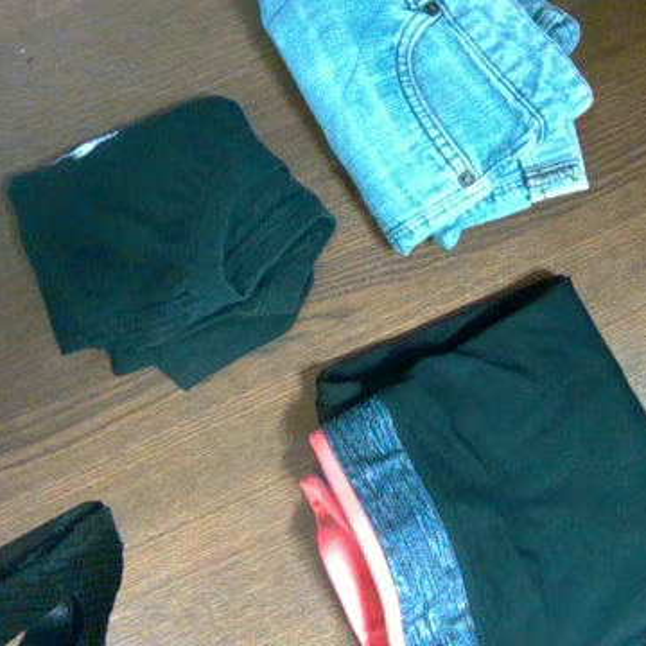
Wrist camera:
Operator: How far must I push the gripper forward so the fingertips line up with the black garment at pixel (530, 438)?
Robot: Estimated 20.6 cm.
Operator: the move, not forward, that aims the claw at the blue garment at pixel (445, 90)?
Robot: 2.9 cm to the right and 5.2 cm up, then it's aligned.
Operator: Where's the black garment at pixel (530, 438) relative to the claw, left or right?
Robot: Hmm, right.
Operator: At what distance from the camera does the blue garment at pixel (445, 90) appear?
Robot: It's 35.1 cm away.
Operator: What's the remaining forward stroke to the teal garment at pixel (174, 226)?
Robot: The teal garment at pixel (174, 226): 25.6 cm.
